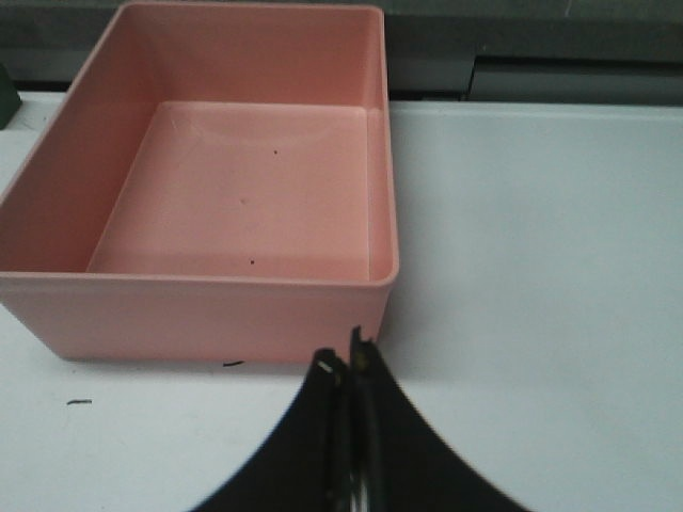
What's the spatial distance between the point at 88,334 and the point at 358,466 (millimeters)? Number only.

286

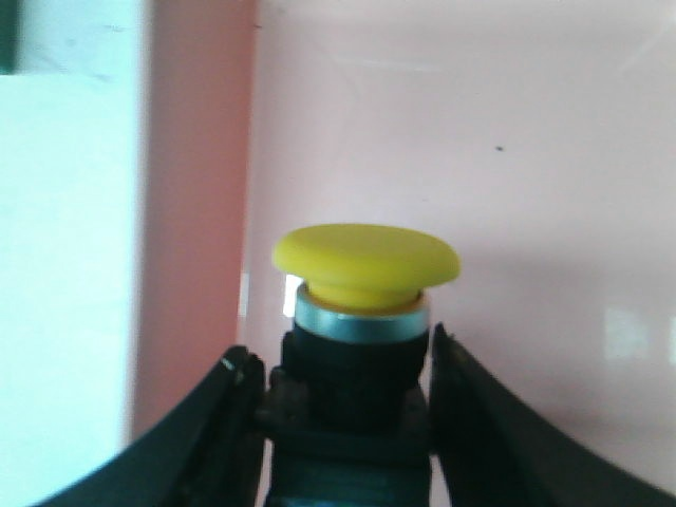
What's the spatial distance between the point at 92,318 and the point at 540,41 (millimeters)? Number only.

278

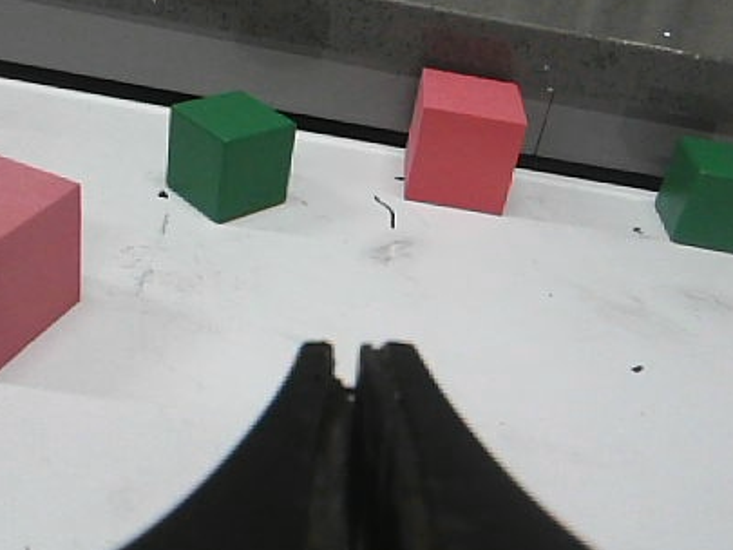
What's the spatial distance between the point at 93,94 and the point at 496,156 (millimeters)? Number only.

259

